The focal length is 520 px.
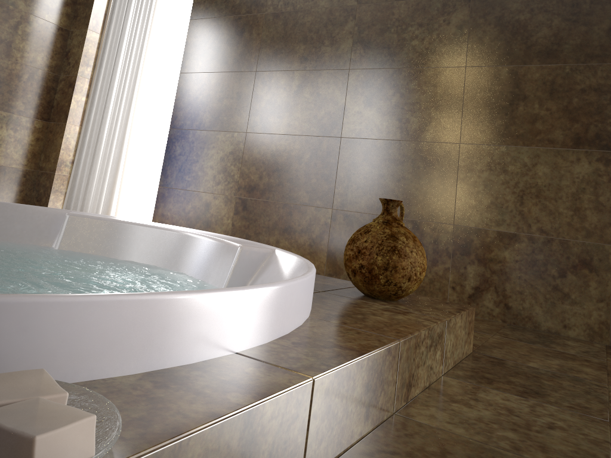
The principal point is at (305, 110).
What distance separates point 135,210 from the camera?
389 cm

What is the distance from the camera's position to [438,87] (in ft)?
7.88

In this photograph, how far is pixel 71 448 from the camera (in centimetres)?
34

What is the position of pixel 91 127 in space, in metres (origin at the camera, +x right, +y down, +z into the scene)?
(-1.43, 0.12, 3.44)

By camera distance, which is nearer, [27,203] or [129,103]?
[129,103]

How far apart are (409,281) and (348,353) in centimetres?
59

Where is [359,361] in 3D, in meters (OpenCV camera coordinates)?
(0.08, 0.38, 0.78)

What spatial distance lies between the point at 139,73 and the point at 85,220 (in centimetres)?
164

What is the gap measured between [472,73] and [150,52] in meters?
2.65

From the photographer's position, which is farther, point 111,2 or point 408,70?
point 111,2

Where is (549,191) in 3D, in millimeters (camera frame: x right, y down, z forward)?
(982, 325, 2079)

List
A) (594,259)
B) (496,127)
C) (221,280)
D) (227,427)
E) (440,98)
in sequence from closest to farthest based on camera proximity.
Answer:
(227,427) < (221,280) < (594,259) < (496,127) < (440,98)

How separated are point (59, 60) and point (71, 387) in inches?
149

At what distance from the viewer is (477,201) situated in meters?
2.20

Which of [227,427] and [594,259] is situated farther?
[594,259]

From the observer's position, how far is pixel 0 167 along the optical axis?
348 cm

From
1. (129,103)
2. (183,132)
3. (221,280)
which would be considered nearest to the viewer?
(221,280)

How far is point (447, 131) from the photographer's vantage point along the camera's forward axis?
2335mm

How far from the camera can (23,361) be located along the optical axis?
503 millimetres

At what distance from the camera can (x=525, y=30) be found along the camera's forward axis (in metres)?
2.27

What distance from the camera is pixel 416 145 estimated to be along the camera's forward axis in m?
2.39

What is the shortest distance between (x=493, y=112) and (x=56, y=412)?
215 cm

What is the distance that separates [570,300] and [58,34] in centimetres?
363
